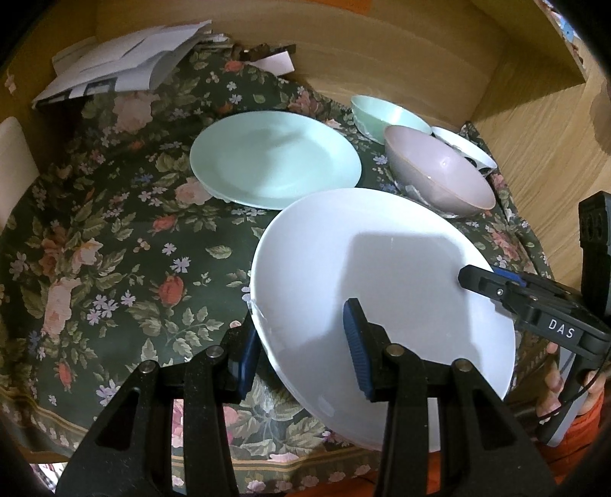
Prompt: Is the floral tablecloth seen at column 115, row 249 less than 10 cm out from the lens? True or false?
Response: False

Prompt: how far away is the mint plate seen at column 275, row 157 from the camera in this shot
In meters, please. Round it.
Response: ~0.25 m

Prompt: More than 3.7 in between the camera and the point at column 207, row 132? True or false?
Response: True

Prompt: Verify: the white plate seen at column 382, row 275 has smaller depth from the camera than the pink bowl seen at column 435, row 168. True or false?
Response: True

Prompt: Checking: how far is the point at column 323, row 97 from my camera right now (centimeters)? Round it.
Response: ~31 cm

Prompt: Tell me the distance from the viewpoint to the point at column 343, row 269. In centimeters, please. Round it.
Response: ~15 cm

